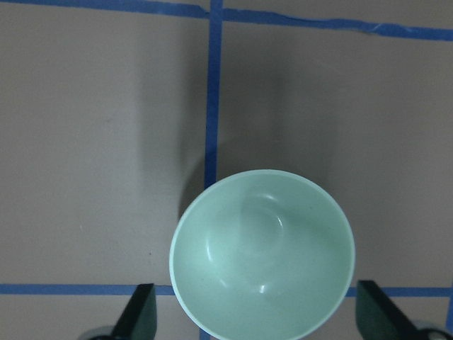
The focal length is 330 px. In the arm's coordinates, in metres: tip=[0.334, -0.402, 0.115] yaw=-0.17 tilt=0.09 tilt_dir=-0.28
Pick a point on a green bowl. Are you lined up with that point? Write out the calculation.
Green bowl: at (262, 251)
Where the gripper would land: (231, 221)
Offset right in the picture ≈ 0.025 m
Offset up in the picture ≈ -0.028 m
Picture right, in the arm's axes = (cos(yaw), sin(yaw)) = (cos(-0.17), sin(-0.17)) = (0.986, -0.169)
Picture up, in the arm's axes = (-sin(yaw), cos(yaw)) = (0.169, 0.986)
Move = offset right × picture right + offset up × picture up = 0.025 × (0.986, -0.169) + (-0.028) × (0.169, 0.986) = (0.020, -0.032) m
Target = tip + move = (0.334, -0.402) + (0.020, -0.032) = (0.354, -0.434) m
Distance to move = √(0.020² + (-0.032)²) = 0.038 m
Lined up (within 0.02 m)? 0.038 ≥ 0.02, so no
